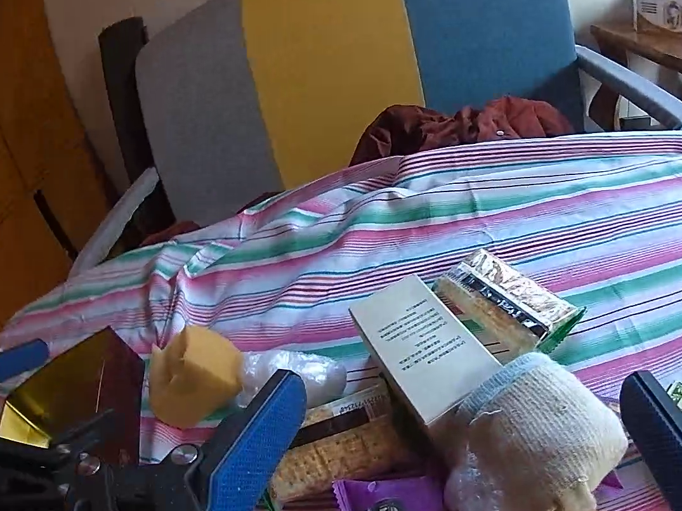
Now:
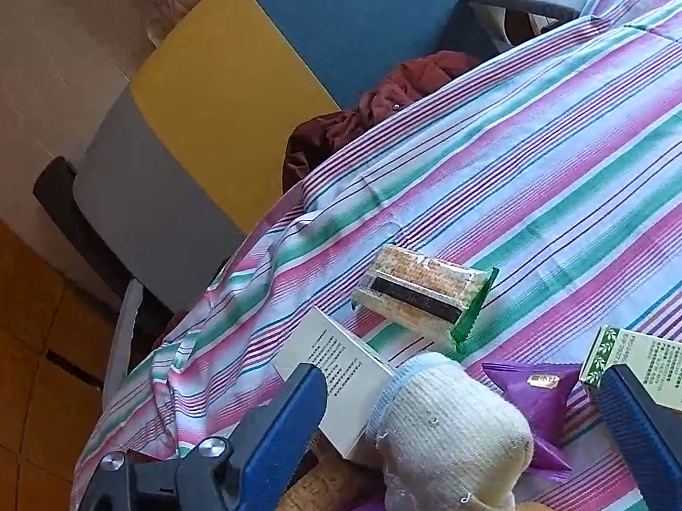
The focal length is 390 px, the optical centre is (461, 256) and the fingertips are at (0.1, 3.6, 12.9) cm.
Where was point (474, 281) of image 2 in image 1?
[567, 311]
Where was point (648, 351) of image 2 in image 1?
out of view
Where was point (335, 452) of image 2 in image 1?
[407, 415]
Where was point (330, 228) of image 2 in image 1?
[421, 211]
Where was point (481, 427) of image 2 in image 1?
[604, 423]
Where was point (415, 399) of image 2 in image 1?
[542, 386]
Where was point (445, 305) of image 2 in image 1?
[536, 321]
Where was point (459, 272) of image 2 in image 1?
[553, 298]
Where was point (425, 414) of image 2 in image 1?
[553, 401]
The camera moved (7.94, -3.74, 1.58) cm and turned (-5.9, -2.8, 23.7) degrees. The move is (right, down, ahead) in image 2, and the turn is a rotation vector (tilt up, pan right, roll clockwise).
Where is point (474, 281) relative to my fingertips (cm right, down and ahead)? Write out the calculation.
Same point in image 1: (567, 311)
Lens distortion: small
Without the rotation = (567, 311) rotated by (5.9, 2.8, -23.7) degrees = (592, 221)
Shift in x = 592 − 474 = 118 px
Pixels from centre = 592 − 461 = 131 px
Depth = (focal length × move right − pixels from centre × move ahead) / shift = (390 × 7.94 − 131 × 1.58) / 118 = (3096.6 − 206.98) / 118 = 2889.62 / 118 = 24.5 cm
Right of the camera = (x − centre x) × depth / focal length = (474 − 461) × 24.5 / 390 = 0.8 cm
Down from the camera = (y − centre y) × depth / focal length = (281 − 256) × 24.5 / 390 = 1.6 cm
Offset = (right, down, depth) − fingertips = (0.8, 1.6, 24.5) − (0.1, 3.6, 12.9) = (0.7, -2.0, 11.6) cm
Would closing now pinch that exact spot? no
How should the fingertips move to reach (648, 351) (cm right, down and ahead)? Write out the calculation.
Same point in image 1: out of view, so can't triangulate
Depth by eye ≈ 15.3 cm
Right of the camera ≈ 8.2 cm
Down from the camera ≈ 4.2 cm
Offset = (right, down, depth) − fingertips = (8.2, 4.2, 15.3) − (0.1, 3.6, 12.9) = (8.1, 0.6, 2.4) cm
Would closing now pinch that exact spot? no
